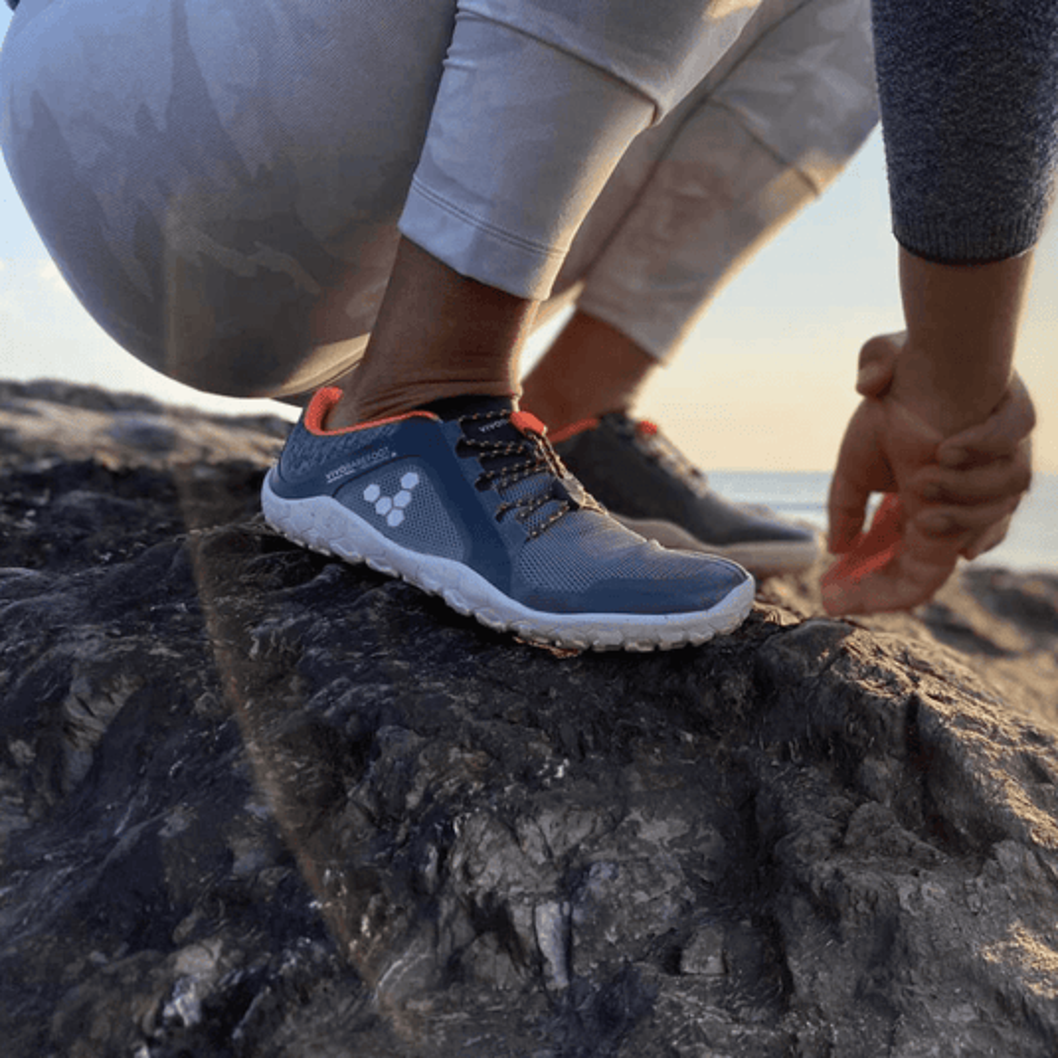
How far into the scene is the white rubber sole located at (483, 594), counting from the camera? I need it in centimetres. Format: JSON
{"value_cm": 83.4}
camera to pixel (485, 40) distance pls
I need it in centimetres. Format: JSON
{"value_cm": 82.5}
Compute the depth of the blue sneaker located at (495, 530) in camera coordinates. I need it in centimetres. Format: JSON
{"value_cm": 85.5}
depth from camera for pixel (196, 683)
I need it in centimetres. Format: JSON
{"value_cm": 79.3}
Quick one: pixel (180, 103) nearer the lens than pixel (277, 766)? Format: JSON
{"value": false}
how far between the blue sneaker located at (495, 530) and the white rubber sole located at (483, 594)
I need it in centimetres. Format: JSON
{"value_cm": 3.9}
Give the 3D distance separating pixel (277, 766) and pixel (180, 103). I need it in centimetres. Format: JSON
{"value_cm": 40.0}
